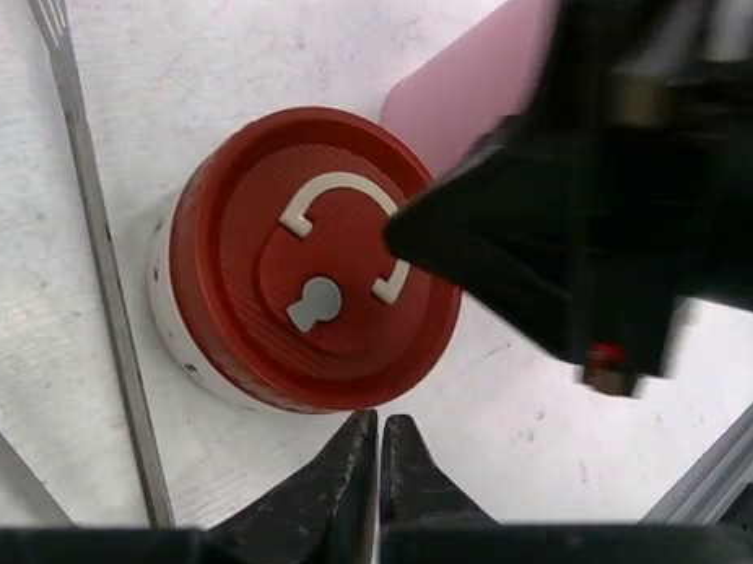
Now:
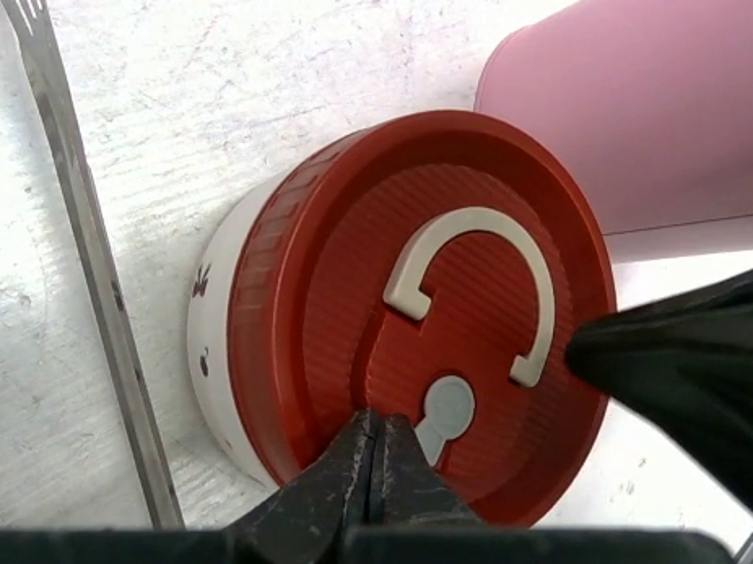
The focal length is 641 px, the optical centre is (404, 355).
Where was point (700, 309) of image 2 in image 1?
moved
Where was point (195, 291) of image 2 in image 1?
[157, 228]
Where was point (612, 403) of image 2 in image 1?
[508, 362]
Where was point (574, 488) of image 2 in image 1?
[474, 425]
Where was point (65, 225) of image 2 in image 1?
[71, 172]
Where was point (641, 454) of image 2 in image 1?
[539, 409]
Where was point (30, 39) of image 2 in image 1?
[56, 50]
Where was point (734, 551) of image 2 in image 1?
[641, 514]
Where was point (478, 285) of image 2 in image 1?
[348, 205]
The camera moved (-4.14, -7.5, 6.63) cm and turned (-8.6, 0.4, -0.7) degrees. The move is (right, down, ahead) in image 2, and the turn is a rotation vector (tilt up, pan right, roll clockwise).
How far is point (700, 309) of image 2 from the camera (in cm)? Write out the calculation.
In image 1: it moved, so can't triangulate
Depth ≈ 14.1 cm
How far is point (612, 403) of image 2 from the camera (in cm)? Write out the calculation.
In image 1: (508, 362)
Lens distortion: small
Without the rotation = (508, 362) rotated by (8.6, -0.4, 0.7) degrees = (505, 267)
Parallax in y = 267 - 403 = -136 px
Pixels from centre = 267 - 355 = -88 px
Depth = (focal length × move down - pixels from centre × move ahead) / parallax = (641 × (-7.5) - (-88) × 6.63) / (-136) = (-4807.5 - (-583.44)) / (-136) = -4224.06 / (-136) = 31.1 cm
